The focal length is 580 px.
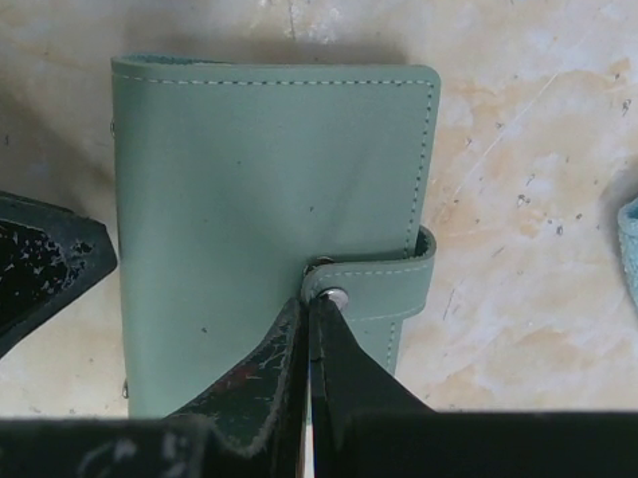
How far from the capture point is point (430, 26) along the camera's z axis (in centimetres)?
14.4

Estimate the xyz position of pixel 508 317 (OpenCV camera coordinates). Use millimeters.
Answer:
(65, 27, 200)

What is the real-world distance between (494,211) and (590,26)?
58 millimetres

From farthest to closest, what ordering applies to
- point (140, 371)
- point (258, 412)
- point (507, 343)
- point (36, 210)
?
point (507, 343) > point (140, 371) > point (36, 210) > point (258, 412)

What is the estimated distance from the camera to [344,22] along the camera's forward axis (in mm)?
138

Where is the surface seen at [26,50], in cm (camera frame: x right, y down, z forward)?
(-6.2, -4.0, 12.3)

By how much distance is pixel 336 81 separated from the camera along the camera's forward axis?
128 mm

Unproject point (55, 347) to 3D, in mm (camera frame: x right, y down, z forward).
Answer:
(-71, 29, 158)

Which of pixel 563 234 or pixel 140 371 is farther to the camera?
pixel 563 234

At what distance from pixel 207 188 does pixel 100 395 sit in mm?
76

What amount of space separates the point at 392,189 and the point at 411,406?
0.073 m

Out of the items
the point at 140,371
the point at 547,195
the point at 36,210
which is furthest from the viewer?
the point at 547,195

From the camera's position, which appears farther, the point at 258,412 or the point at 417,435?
the point at 258,412

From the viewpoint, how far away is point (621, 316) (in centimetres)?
21.6

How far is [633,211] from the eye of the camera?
0.603 feet

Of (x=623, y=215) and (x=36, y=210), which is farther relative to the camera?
(x=623, y=215)

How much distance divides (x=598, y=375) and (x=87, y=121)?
20.6 cm

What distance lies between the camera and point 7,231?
0.112 m

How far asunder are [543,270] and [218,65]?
129mm

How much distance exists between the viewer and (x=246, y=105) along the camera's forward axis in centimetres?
12.5

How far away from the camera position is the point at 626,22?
15.9 cm

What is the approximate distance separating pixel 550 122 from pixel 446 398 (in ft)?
0.338

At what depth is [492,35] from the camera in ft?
0.492
